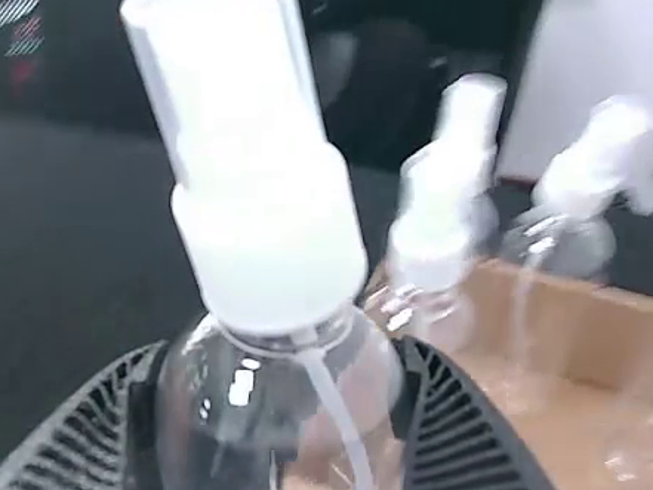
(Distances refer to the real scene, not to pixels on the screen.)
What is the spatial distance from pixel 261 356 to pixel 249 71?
45 mm

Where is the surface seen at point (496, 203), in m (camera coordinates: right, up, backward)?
(0.106, 0.026, -0.431)

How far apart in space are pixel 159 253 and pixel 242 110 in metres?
0.29

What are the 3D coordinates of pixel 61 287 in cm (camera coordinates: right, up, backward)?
(-13.3, -2.2, -33.0)

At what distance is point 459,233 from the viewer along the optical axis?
0.21m

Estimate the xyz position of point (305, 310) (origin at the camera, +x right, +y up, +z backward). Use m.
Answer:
(-0.003, -0.009, -0.095)

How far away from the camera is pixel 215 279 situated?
3.61 inches

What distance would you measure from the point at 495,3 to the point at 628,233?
3.846 feet

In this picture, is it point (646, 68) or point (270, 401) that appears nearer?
point (270, 401)

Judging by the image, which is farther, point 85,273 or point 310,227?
point 85,273

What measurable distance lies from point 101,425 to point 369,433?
4.2 centimetres

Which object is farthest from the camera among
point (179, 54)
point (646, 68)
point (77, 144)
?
point (646, 68)

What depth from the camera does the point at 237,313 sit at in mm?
95

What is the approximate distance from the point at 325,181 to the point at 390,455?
52 mm

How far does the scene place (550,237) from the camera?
0.877ft

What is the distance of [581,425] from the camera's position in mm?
294

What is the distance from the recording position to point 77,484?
8.6 centimetres

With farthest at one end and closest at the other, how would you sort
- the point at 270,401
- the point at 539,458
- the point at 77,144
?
the point at 77,144 > the point at 539,458 > the point at 270,401

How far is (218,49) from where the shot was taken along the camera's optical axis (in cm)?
7.5

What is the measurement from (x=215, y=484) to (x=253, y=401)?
1.8 cm

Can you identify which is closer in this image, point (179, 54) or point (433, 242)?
point (179, 54)

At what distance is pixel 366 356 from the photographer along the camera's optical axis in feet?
0.36

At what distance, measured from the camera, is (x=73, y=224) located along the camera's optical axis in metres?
0.37
